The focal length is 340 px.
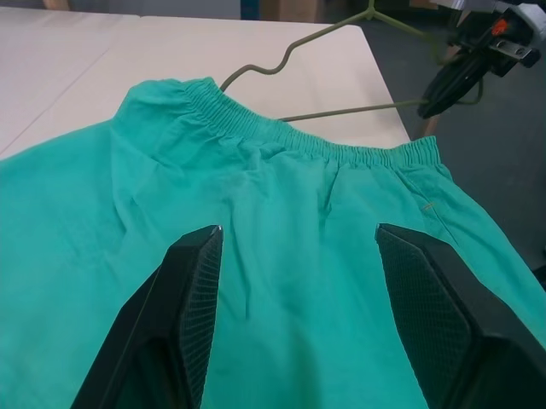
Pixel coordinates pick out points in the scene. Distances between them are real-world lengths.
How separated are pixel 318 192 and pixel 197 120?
12.0cm

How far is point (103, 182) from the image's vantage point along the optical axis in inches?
9.81

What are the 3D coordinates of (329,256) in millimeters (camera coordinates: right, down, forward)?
(36, 32, 219)

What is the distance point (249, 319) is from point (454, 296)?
0.128m

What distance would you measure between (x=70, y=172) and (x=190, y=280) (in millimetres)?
238

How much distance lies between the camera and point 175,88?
28.7 centimetres

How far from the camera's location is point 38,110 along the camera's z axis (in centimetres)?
35.4

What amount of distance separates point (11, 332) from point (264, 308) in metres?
0.130

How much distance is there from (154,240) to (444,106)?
282 mm

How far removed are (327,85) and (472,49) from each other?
0.174 meters

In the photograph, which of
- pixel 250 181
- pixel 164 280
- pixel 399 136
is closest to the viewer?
pixel 164 280

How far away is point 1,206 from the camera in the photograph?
0.758 ft

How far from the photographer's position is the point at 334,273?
0.687 feet

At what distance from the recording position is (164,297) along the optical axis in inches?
2.63

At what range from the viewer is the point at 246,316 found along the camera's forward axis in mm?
178

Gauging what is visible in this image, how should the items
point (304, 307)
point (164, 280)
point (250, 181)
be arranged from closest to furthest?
point (164, 280) → point (304, 307) → point (250, 181)

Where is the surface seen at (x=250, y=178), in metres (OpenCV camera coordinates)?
(-0.018, -0.021, 0.253)

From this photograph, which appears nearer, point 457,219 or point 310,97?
point 457,219

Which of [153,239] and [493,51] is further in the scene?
[493,51]

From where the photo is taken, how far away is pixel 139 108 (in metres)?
0.278

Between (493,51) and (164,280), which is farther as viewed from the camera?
(493,51)

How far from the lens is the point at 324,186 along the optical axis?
262 millimetres

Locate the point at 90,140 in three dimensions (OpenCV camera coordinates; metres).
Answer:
(-0.152, -0.056, 0.278)
